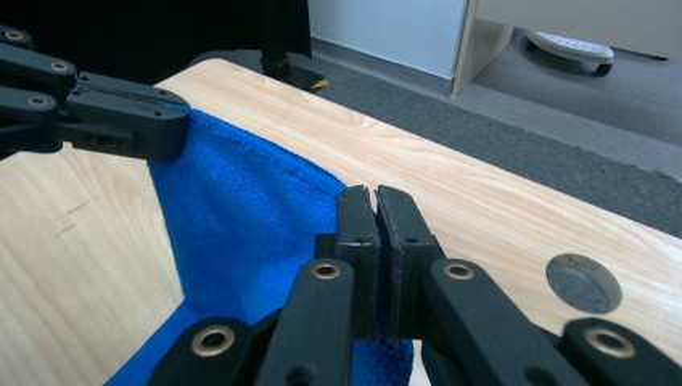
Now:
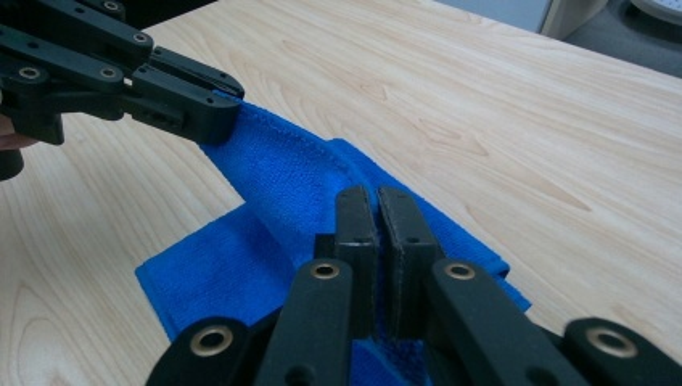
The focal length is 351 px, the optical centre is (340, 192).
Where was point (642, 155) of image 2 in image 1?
[491, 271]
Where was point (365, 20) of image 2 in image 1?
[254, 125]
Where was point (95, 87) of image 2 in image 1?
moved
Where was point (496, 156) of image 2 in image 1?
hidden
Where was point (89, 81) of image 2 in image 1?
moved
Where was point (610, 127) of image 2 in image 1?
[466, 241]
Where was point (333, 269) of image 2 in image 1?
on the gripper
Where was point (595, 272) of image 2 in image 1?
out of view
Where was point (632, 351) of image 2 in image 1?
on the gripper
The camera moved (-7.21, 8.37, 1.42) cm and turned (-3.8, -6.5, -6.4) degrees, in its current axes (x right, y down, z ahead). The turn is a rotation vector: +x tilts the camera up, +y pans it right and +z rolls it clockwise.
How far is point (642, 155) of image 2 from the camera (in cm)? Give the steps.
In image 1: (491, 271)
Lens distortion: small
Without the rotation = (491, 271) rotated by (3.8, 6.5, 6.4) degrees = (529, 270)
Disparity in y = 270 - 155 = 115 px
Pixels from centre = 270 - 192 = 78 px
Depth = (focal length × move down - pixels from centre × move ahead) / disparity = (351 × 8.37 - 78 × 1.42) / 115 = (2937.87 - 110.76) / 115 = 2827.11 / 115 = 24.6 cm
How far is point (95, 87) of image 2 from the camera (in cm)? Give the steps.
In image 1: it moved, so can't triangulate
Depth by eye ≈ 12.5 cm
